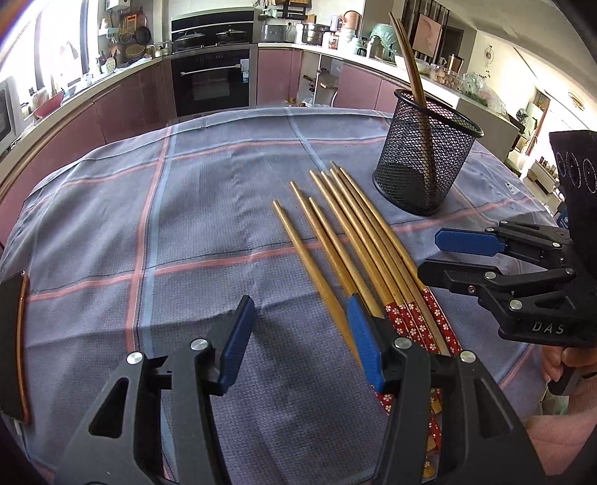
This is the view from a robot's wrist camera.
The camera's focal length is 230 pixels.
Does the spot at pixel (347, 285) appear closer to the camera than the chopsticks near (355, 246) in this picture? yes
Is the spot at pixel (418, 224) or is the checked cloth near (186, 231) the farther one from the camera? the spot at pixel (418, 224)
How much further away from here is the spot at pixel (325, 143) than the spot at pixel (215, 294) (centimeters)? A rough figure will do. 13 centimetres
